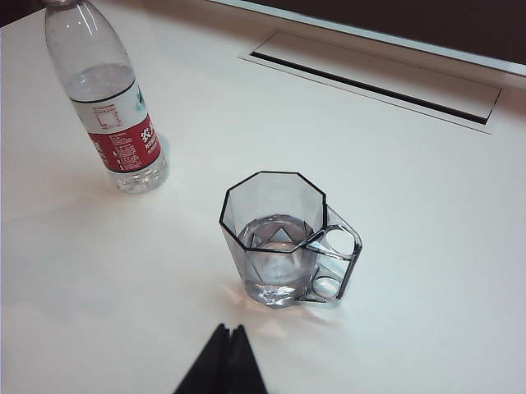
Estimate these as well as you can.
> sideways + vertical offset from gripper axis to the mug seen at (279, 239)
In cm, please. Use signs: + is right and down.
[1.5, 13.2]
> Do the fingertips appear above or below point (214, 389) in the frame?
Above.
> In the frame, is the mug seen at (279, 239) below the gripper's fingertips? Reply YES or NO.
NO.
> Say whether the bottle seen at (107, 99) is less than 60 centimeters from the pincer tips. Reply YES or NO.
YES.
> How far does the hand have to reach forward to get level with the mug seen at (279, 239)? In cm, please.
21.0
